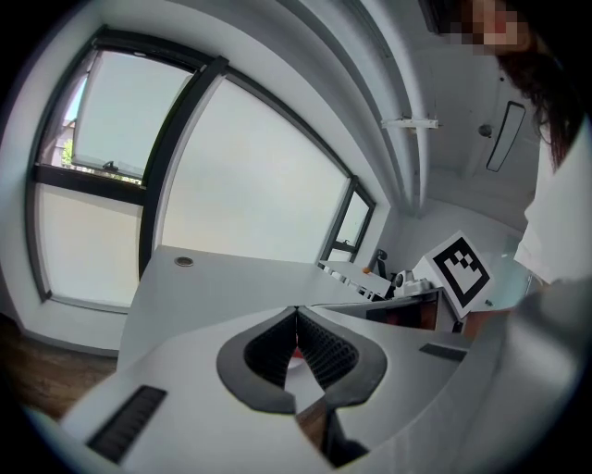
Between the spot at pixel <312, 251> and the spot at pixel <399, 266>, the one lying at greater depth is the spot at pixel <399, 266>.
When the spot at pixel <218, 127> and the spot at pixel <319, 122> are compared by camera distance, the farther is the spot at pixel <319, 122>.
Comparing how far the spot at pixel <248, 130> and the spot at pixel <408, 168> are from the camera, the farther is the spot at pixel <408, 168>.
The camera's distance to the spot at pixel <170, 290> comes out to 23.0 cm.
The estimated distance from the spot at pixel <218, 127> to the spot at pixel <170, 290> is 82.2 cm.
